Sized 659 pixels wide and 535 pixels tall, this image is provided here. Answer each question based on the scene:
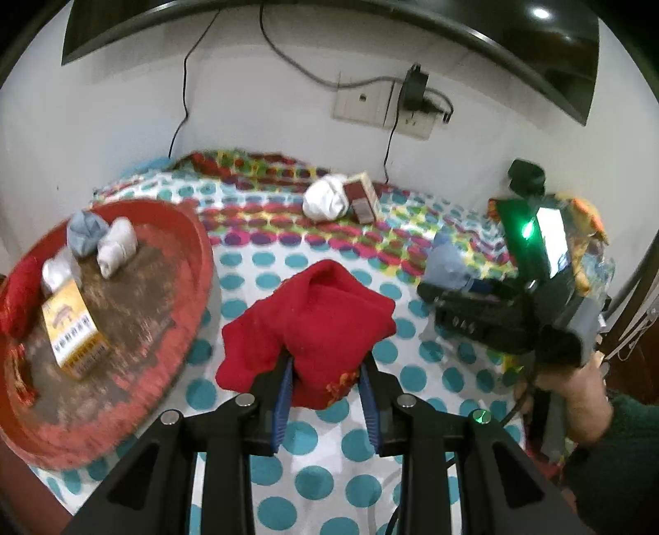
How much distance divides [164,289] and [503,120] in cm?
57.5

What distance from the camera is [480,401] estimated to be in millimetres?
172

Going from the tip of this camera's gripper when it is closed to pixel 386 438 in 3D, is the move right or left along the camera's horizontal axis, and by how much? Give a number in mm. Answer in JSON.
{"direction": "right", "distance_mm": 18}

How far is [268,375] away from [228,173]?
15.96 inches

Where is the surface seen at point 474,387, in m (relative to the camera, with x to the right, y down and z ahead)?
(0.131, 0.091, 0.182)

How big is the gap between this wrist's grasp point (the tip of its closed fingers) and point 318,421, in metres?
0.062

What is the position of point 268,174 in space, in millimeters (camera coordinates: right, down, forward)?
(-98, -190, 402)

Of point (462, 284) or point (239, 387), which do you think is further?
point (462, 284)

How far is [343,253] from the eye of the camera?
280 mm

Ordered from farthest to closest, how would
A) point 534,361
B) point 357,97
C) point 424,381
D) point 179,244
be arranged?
point 357,97
point 179,244
point 424,381
point 534,361

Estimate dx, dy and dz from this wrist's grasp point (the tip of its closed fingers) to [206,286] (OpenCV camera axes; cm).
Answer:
(-8.6, -3.3, 3.9)

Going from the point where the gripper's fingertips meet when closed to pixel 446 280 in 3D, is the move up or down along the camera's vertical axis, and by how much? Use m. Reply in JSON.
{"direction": "up", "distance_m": 0.038}

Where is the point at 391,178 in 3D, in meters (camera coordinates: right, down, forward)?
(0.120, -0.191, 0.417)

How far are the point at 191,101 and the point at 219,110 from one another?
58 millimetres

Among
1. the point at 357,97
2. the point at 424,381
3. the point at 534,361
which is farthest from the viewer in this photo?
the point at 357,97

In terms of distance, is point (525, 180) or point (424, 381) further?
point (525, 180)

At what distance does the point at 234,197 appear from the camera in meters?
0.335

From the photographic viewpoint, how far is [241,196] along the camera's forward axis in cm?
34.1

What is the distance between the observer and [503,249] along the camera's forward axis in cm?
32.9

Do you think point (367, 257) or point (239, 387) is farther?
point (367, 257)

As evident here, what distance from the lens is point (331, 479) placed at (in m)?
0.124

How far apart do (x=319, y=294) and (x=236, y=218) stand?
0.231 metres

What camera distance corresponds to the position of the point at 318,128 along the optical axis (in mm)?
355

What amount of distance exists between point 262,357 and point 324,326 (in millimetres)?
38

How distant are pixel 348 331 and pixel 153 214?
0.285 m

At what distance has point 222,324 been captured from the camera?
0.193 metres

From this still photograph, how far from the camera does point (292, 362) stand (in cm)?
10.2
